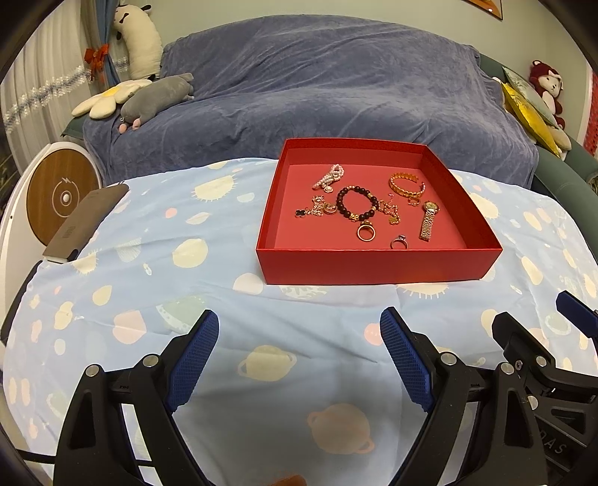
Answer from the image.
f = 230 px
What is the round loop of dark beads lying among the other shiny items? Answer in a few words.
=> A beaded bracelet
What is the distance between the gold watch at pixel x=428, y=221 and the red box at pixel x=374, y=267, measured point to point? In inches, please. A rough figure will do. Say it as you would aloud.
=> five inches
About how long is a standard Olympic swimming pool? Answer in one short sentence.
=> An Olympic swimming pool is 50 metres long.
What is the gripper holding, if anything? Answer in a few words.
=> Nothing at all
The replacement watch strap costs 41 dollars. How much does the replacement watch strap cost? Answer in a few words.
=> 41 dollars
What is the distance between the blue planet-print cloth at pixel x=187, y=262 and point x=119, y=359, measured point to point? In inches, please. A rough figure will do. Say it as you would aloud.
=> five inches
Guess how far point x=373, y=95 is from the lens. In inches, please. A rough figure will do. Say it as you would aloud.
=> thirty inches
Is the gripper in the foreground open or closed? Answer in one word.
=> Open
